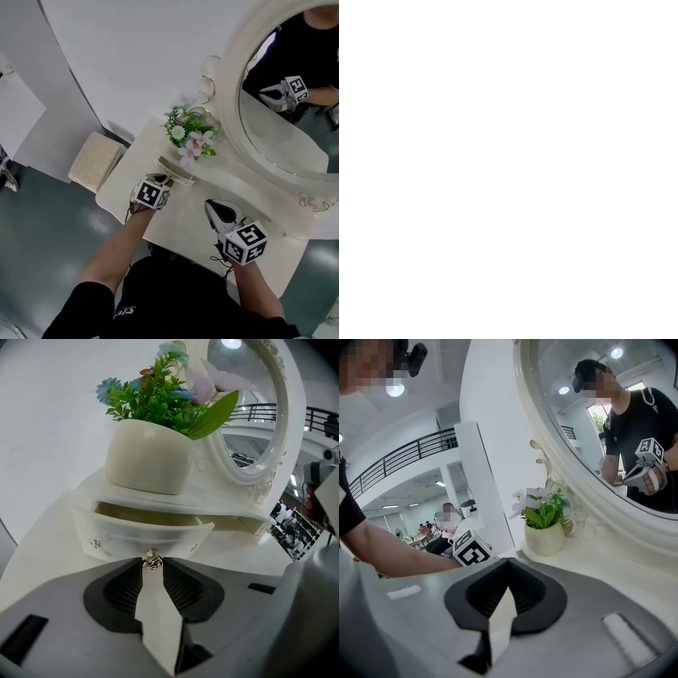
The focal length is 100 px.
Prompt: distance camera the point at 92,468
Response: 18.8 cm.

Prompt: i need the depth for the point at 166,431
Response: The point at 166,431 sits about 9.2 cm away.

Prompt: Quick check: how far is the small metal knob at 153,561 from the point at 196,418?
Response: Somewhere around 17.9 cm.

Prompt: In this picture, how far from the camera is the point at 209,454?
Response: The camera is 23.0 cm from the point at 209,454.

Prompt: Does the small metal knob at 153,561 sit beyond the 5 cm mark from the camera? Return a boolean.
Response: true

